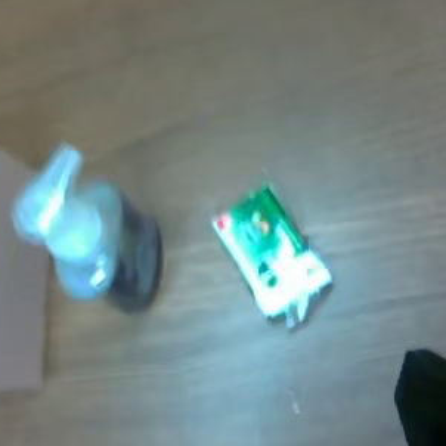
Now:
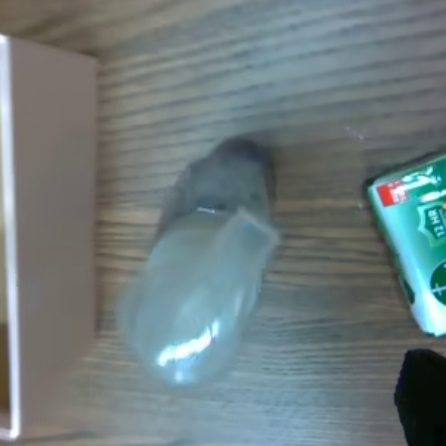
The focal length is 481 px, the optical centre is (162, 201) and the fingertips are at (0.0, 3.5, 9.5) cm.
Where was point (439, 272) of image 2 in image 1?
[261, 266]
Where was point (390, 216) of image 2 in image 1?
[225, 236]
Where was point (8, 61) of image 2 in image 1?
out of view
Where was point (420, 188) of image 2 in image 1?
[238, 213]
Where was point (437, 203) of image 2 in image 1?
[250, 221]
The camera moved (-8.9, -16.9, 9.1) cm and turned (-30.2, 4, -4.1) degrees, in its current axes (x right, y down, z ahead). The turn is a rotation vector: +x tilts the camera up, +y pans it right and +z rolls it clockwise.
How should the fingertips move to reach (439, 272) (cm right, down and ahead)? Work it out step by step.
Match in image 1: (261, 266)
Lens distortion: small
Without the rotation = (261, 266) rotated by (30.2, -4, 4.1) degrees = (236, 9)
Shift in y = 9 - 272 = -263 px
Pixels from centre = 9 - 201 = -192 px
Depth = (focal length · move down - pixels from centre · move ahead) / shift = (481 · (-16.9) - (-192) · 9.1) / (-263) = (-8128.9 - (-1747.2)) / (-263) = -6381.7 / (-263) = 24.3 cm
Right of the camera = (x - centre x) · depth / focal length = (439 - 162) · 24.3 / 481 = 14.0 cm
Down from the camera = (y - centre y) · depth / focal length = (272 - 201) · 24.3 / 481 = 3.6 cm
Offset = (right, down, depth) - fingertips = (14.0, 3.6, 24.3) - (0.0, 3.5, 9.5) = (14.0, 0.1, 14.8) cm
If I closed now, would that point be between the fingertips? no
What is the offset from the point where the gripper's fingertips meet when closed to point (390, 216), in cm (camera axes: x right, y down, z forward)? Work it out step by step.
Match in image 1: (225, 236)
Lens distortion: small
Without the rotation = (225, 236) rotated by (30.2, -4, 4.1) degrees = (202, -29)
Shift in y = -29 - 216 = -245 px
Pixels from centre = -29 - 201 = -230 px
Depth = (focal length · move down - pixels from centre · move ahead) / shift = (481 · (-16.9) - (-230) · 9.1) / (-245) = (-8128.9 - (-2093)) / (-245) = -6035.9 / (-245) = 24.6 cm
Right of the camera = (x - centre x) · depth / focal length = (390 - 162) · 24.6 / 481 = 11.7 cm
Down from the camera = (y - centre y) · depth / focal length = (216 - 201) · 24.6 / 481 = 0.8 cm
Offset = (right, down, depth) - fingertips = (11.7, 0.8, 24.6) - (0.0, 3.5, 9.5) = (11.7, -2.7, 15.1) cm
If I closed now, would that point be between the fingertips? no
